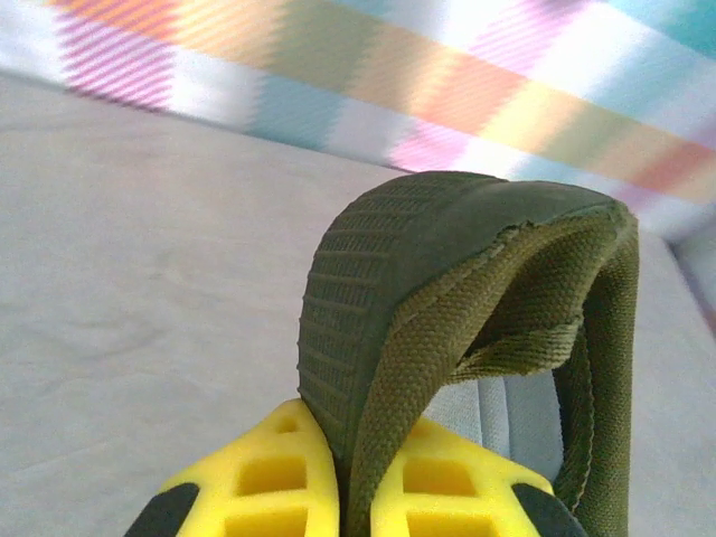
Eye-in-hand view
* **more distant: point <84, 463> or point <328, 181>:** point <328, 181>
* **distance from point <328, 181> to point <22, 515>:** 0.387 meters
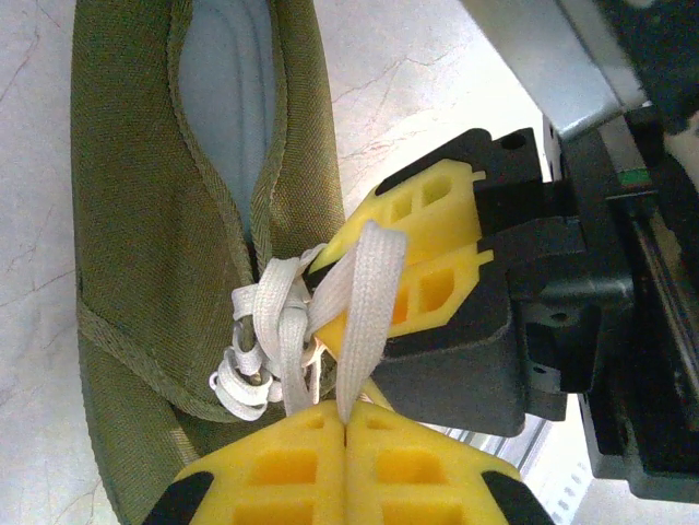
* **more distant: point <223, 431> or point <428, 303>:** point <223, 431>
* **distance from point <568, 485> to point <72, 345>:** 0.345 meters
